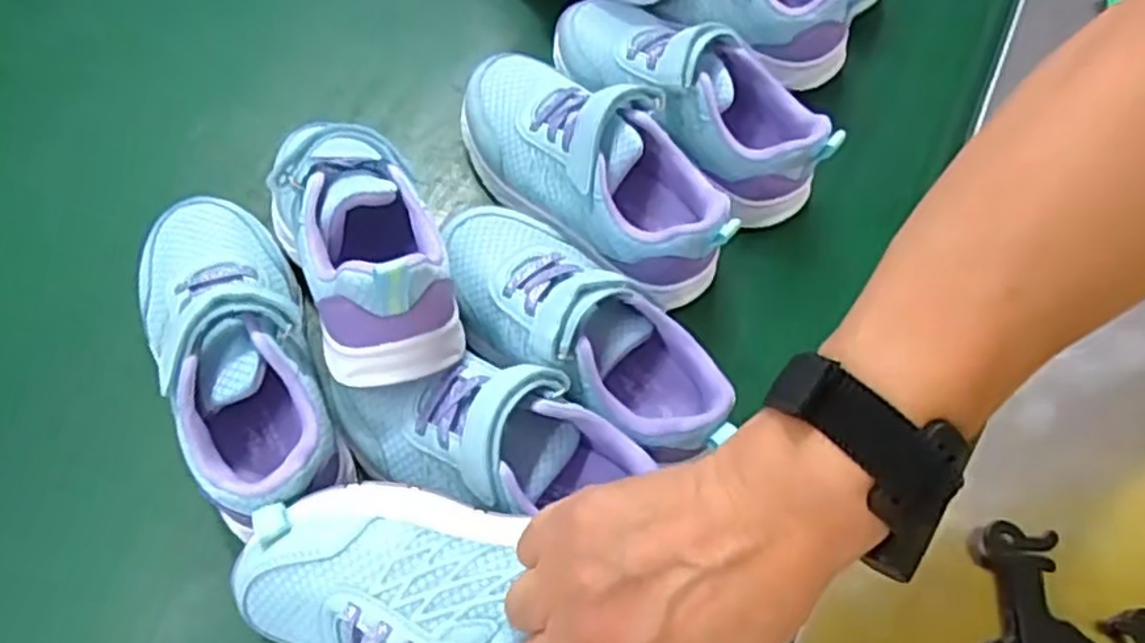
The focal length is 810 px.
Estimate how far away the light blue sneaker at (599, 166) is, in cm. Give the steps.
Edges: (469, 79), (725, 243)
Actual span across the view ≈ 16.7 cm
Span in the image = √((725 − 469)² + (243 − 79)²) = 304 px
Distance from the camera = focal length × actual span / span in the image = 810 × 16.7 / 304 = 44.5 cm
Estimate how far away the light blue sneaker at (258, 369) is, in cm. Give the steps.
Edges: (186, 199), (280, 502)
Actual span across the view ≈ 15.0 cm
Span in the image = √((280 − 186)² + (502 − 199)²) = 317 px
Distance from the camera = focal length × actual span / span in the image = 810 × 15.0 / 317 = 38.3 cm
